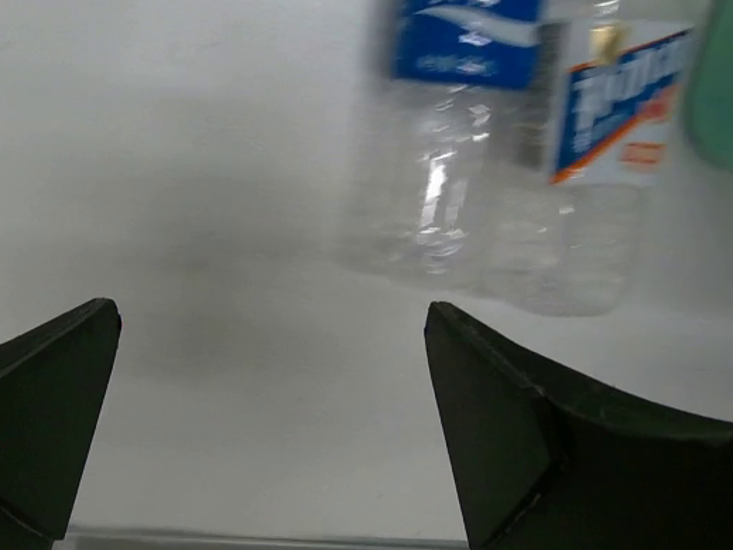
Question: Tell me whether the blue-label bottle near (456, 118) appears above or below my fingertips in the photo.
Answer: Above

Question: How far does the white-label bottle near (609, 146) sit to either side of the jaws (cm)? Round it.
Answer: Right: 15 cm

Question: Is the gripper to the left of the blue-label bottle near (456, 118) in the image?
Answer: Yes

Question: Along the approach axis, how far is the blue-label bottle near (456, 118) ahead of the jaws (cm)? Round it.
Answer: 16 cm

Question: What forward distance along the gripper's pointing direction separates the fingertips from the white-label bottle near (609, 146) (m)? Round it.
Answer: 0.11 m

